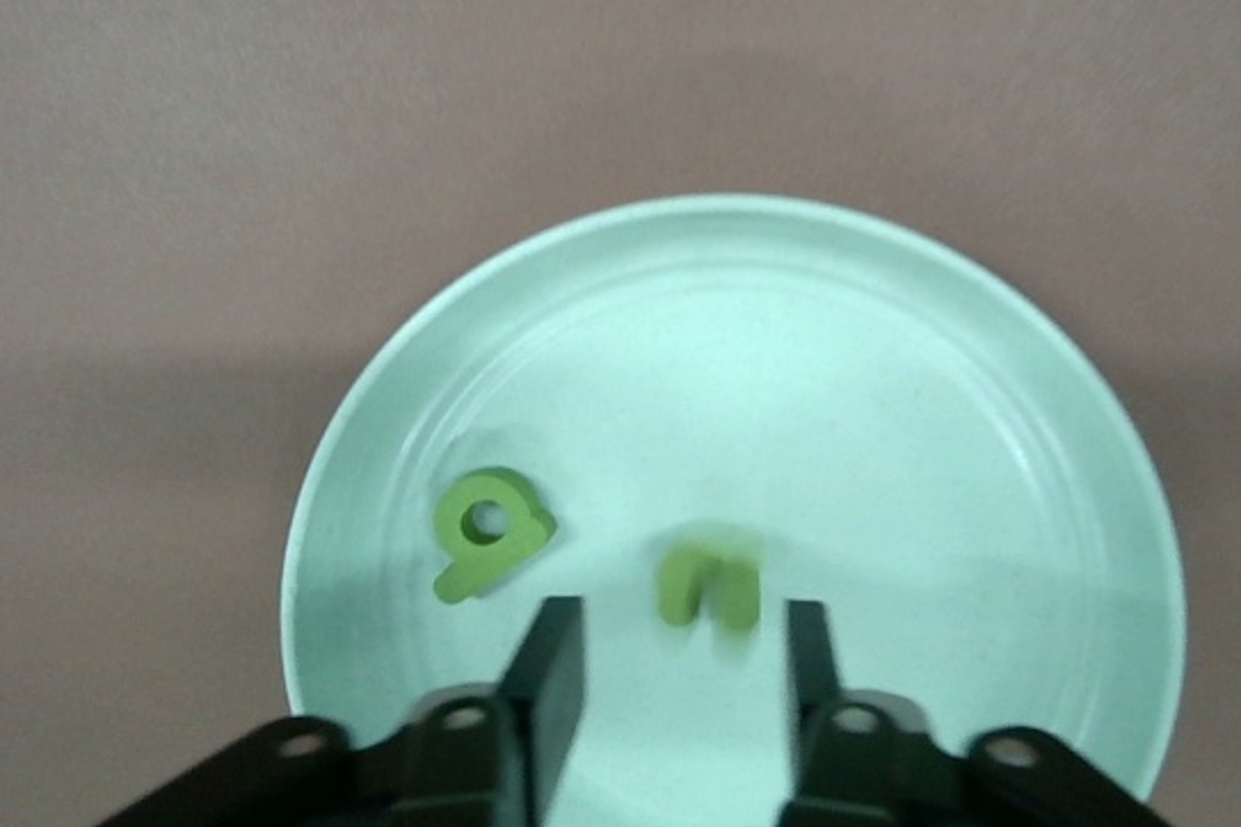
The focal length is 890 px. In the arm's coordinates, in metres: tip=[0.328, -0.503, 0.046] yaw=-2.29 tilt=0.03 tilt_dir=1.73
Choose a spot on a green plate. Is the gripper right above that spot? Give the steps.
Green plate: pixel (801, 375)
Where the gripper would land: (697, 587)
Gap right in the image ~ 0.025 m
Gap up in the image ~ 0.049 m
Image right, in the arm's axes = (cos(yaw), sin(yaw)) = (cos(-2.29), sin(-2.29)) = (-0.659, -0.752)
Image up, in the arm's axes = (-sin(yaw), cos(yaw)) = (0.752, -0.659)
Move = gap right * image right + gap up * image up = 0.025 * (-0.659, -0.752) + 0.049 * (0.752, -0.659) = (0.020, -0.051) m
Target = tip + move = (0.328, -0.503) + (0.020, -0.051) = (0.348, -0.554) m
Length of the move = sqrt(0.020**2 + (-0.051)**2) = 0.055 m
Lined up (within 0.02 m)? 0.055 >= 0.02, so no
